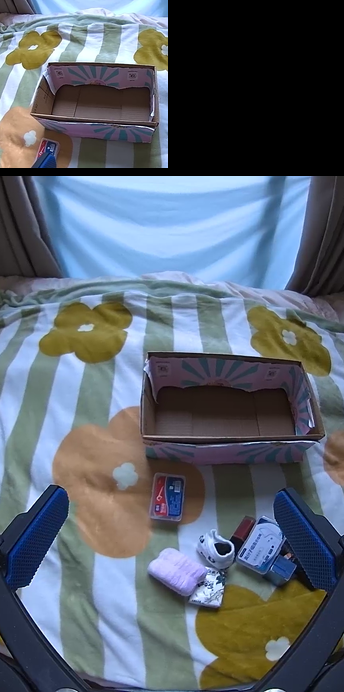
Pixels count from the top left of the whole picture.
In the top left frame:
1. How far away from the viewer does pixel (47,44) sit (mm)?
It's 741 mm away.
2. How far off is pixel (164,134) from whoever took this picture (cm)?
It's about 41.2 cm away.
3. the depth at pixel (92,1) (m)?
I'd estimate 1.045 m.
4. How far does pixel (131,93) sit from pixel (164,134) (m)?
I'd say 0.157 m.
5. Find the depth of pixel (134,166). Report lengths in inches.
Roughly 14.6 in from the viewpoint.
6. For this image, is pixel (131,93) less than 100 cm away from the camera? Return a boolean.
True
